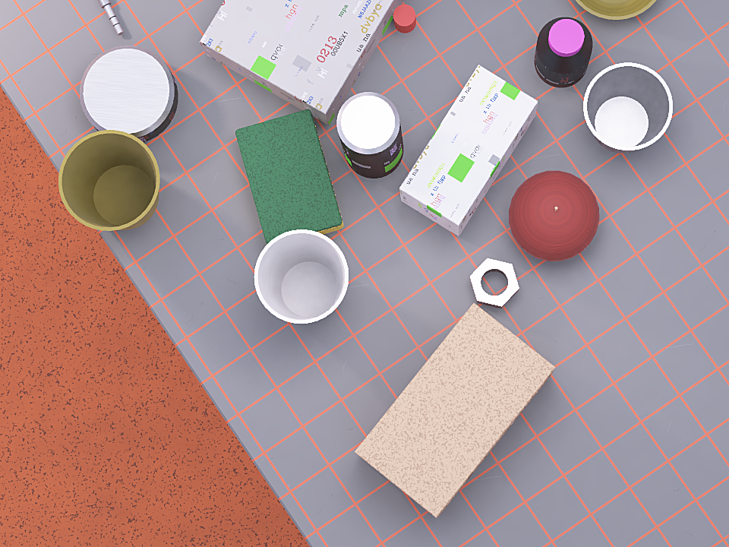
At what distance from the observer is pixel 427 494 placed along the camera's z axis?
71.70 inches

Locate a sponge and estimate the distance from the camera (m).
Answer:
(288,175), 1.916 m

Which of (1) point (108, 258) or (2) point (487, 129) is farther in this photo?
(1) point (108, 258)

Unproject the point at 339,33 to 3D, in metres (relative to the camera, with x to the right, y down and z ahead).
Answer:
(-0.022, -0.211, 1.904)

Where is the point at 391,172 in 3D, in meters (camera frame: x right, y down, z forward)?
(0.024, -0.090, 1.934)

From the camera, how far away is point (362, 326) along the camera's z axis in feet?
6.324

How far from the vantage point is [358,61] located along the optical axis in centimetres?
191.1

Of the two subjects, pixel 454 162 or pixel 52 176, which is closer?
pixel 454 162

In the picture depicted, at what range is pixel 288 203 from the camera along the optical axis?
1.913m

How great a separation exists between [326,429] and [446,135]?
0.281 meters

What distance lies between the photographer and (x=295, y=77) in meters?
1.901

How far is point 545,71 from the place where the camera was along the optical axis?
1.905 m

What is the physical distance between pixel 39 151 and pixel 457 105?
33.63 inches

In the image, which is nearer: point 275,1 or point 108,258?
point 275,1

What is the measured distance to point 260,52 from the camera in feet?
6.249

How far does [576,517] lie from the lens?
1.899 m

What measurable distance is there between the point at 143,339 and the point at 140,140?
719mm

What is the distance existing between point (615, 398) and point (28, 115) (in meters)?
0.585

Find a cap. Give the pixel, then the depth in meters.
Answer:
[405,18], 1.931 meters
